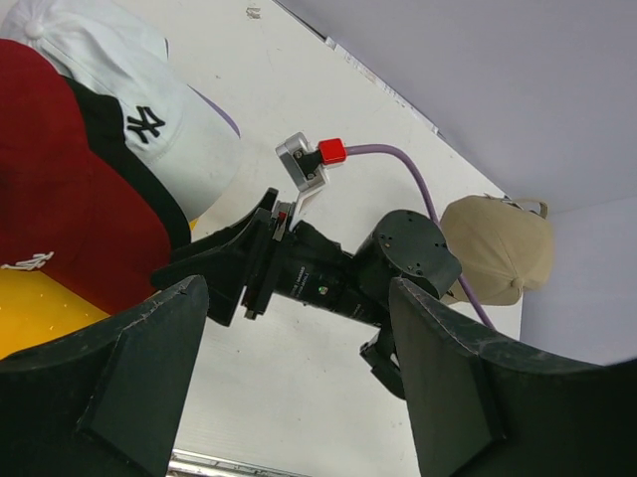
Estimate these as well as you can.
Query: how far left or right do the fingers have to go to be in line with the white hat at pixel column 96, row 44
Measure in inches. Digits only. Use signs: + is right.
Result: -7.8
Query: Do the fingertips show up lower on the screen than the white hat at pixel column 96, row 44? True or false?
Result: True
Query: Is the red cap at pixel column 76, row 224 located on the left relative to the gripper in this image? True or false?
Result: True
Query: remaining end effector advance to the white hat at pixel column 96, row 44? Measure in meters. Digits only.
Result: 0.290
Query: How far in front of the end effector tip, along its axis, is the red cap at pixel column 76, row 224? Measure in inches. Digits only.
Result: 5.7
